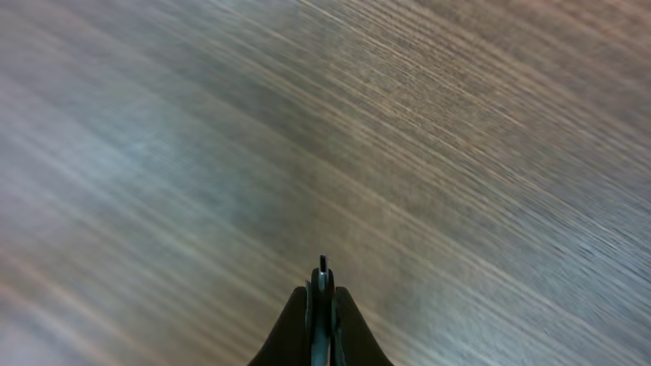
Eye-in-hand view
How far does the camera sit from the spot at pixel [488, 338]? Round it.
5 inches
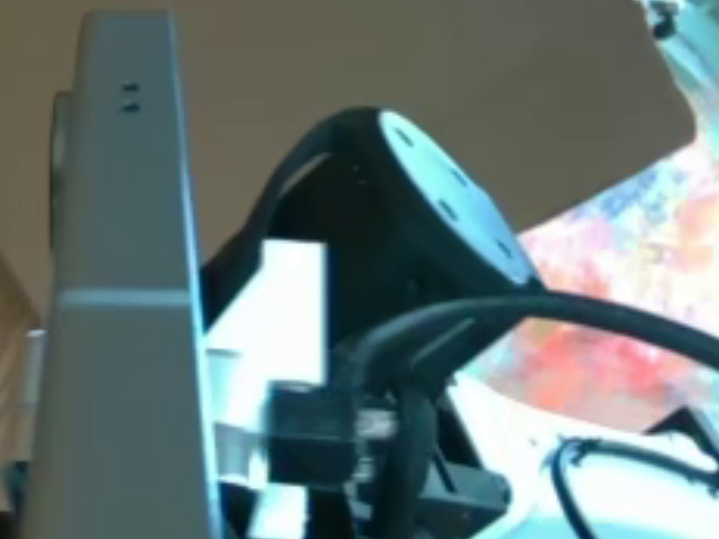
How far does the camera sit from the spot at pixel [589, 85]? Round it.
40 inches
